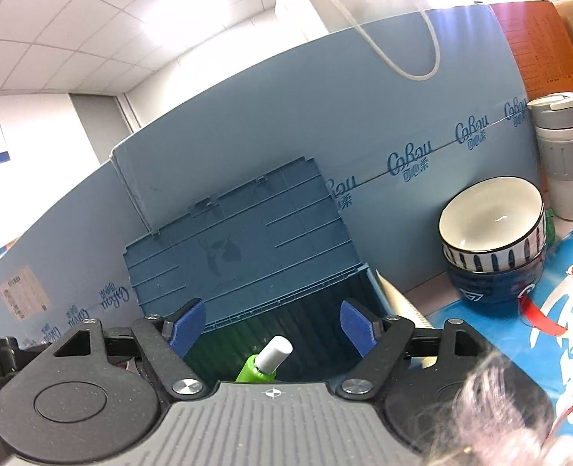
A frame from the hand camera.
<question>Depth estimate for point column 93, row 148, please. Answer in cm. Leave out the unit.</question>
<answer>265.3</answer>
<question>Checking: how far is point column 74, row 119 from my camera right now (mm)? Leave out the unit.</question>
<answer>2413</answer>
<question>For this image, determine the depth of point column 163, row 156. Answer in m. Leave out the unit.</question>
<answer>0.237</answer>
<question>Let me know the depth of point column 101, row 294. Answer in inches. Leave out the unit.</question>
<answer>12.0</answer>
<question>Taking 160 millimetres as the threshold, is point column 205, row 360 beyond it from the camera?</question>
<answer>Yes.</answer>
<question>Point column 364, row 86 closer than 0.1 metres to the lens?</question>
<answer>No.</answer>
